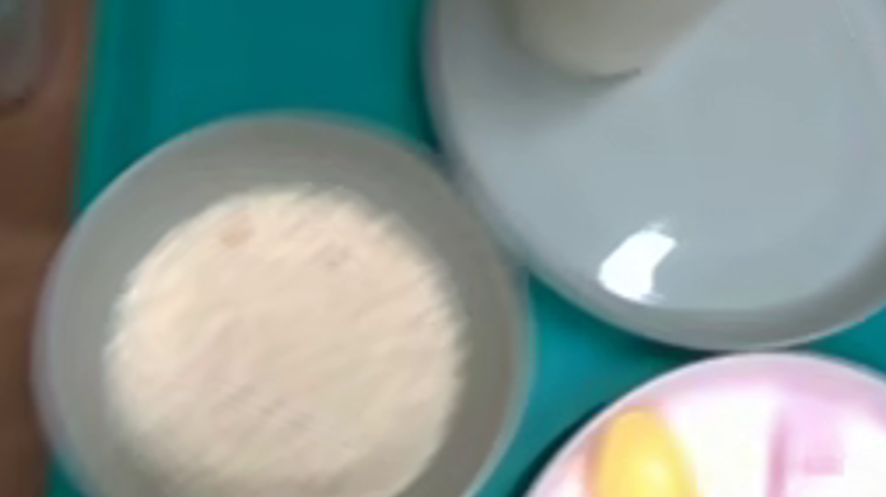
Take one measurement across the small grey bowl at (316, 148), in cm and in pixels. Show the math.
Actual size ≈ 12.1 cm
Opposite edges: (89, 495), (468, 206)
Size in pixels = √((468 - 89)² + (495 - 206)²) = 477 px
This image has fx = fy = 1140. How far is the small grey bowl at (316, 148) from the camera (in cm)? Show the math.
Distance from the camera = focal length · actual size / size in pixels = 1140 · 12.1 / 477 = 28.9 cm
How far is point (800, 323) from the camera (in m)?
0.367
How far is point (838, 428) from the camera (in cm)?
36.5
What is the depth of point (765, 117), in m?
0.386
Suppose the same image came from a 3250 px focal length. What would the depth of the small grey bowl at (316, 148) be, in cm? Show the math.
Distance from the camera = focal length · actual size / size in pixels = 3250 · 12.1 / 477 = 82.4 cm
